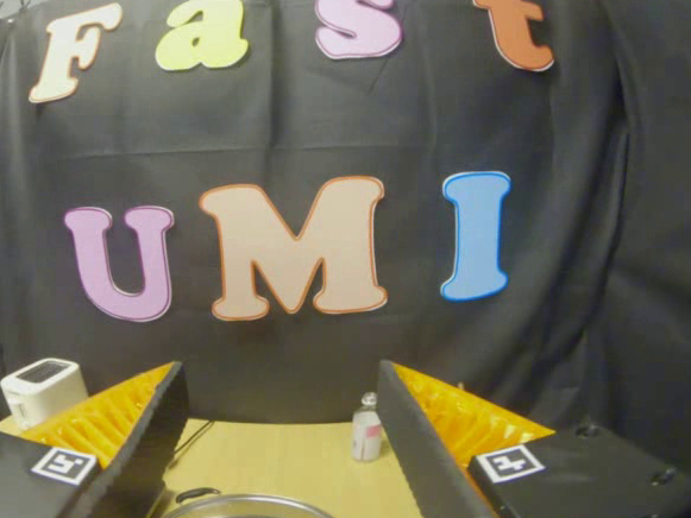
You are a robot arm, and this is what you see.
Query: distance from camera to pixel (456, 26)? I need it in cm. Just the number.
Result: 71.4
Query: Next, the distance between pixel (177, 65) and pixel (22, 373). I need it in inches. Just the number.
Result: 36.5
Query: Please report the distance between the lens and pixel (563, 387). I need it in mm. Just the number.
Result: 881
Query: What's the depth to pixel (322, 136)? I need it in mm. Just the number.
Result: 742
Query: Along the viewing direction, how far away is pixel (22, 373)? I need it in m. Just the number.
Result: 0.628
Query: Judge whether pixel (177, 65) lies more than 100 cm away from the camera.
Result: no
